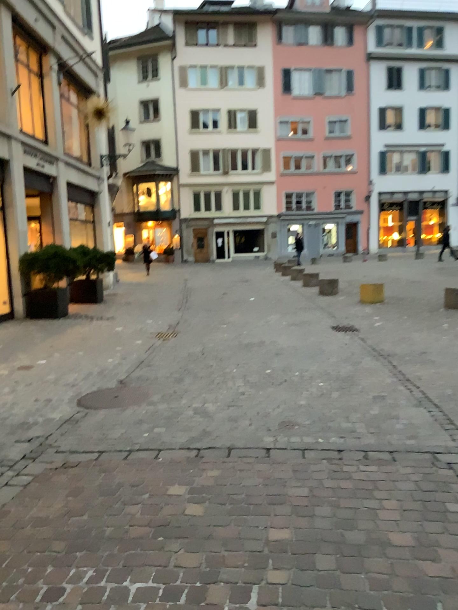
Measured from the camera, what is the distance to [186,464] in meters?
3.09

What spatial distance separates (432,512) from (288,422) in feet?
4.59

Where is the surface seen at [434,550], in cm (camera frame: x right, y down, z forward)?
(88, 108, 217)

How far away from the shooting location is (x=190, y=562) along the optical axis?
83.7 inches

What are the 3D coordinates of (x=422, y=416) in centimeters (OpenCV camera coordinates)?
(145, 89, 377)

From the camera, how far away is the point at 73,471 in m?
3.09

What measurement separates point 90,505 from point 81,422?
1413 millimetres

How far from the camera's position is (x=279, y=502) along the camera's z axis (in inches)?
102

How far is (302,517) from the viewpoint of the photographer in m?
2.44

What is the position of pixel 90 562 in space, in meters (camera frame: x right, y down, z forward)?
(-0.59, 1.14, 2.18)

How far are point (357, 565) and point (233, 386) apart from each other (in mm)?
2739

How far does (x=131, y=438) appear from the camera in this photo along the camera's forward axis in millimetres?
3594

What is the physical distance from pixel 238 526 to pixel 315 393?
2158mm

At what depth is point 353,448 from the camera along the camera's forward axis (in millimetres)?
3238

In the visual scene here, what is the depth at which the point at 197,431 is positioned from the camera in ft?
12.0

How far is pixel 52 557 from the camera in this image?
2.24 m
